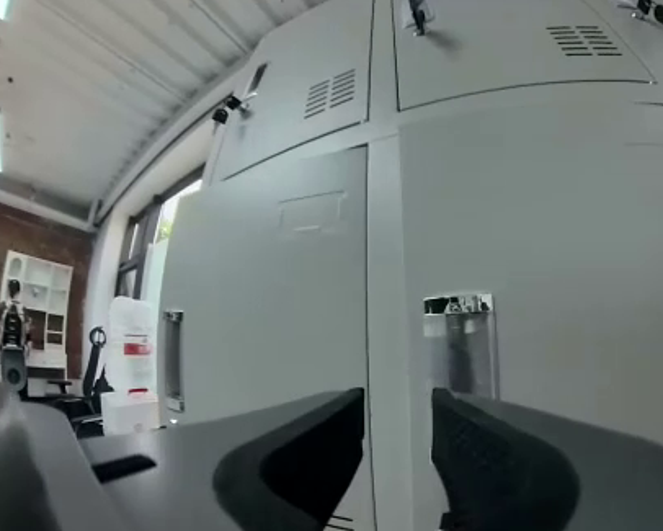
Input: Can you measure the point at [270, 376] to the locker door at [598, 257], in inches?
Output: 10.1 in
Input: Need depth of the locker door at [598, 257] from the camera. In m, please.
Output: 0.092 m
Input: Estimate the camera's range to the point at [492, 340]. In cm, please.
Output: 12.1 cm
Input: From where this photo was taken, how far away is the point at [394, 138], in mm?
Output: 197 mm
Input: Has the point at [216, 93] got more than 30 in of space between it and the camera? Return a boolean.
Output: True
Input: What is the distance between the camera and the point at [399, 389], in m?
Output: 0.148 m
